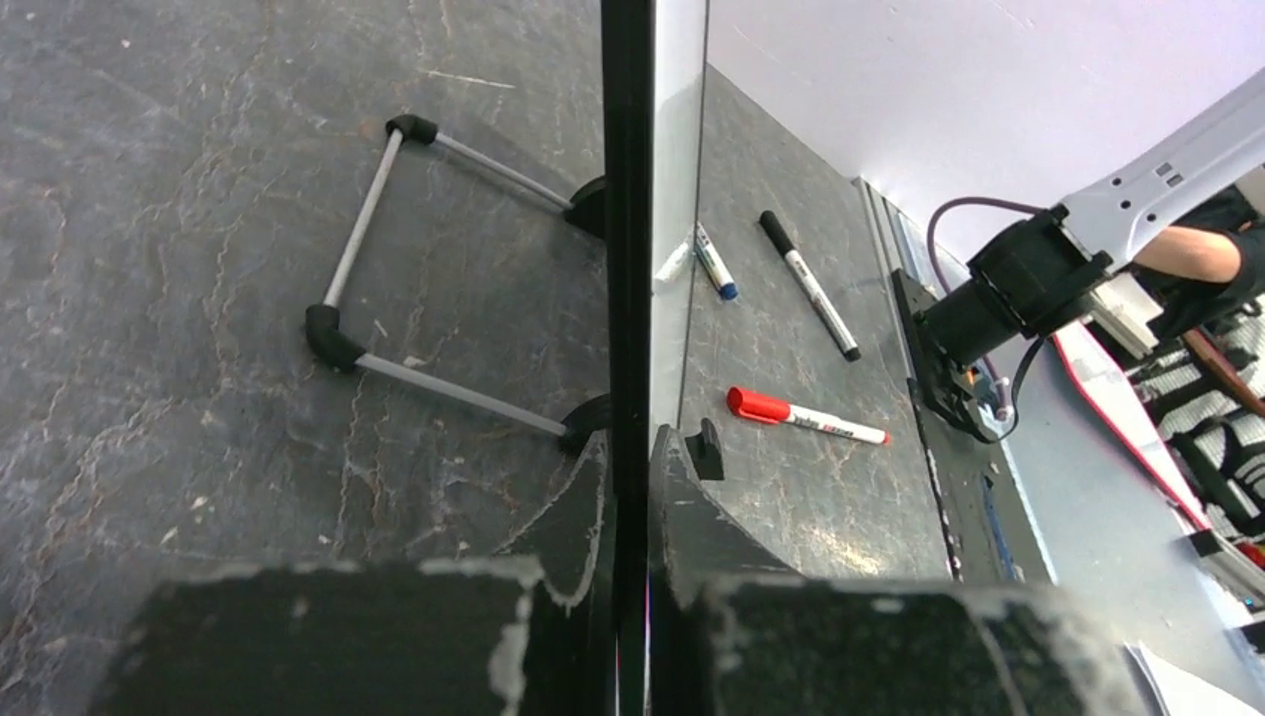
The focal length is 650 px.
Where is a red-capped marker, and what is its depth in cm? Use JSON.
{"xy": [752, 406], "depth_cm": 34.7}
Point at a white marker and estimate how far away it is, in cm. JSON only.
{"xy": [770, 223], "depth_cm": 51.8}
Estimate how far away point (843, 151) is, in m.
0.797
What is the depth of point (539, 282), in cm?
31.2
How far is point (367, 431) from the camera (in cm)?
21.4
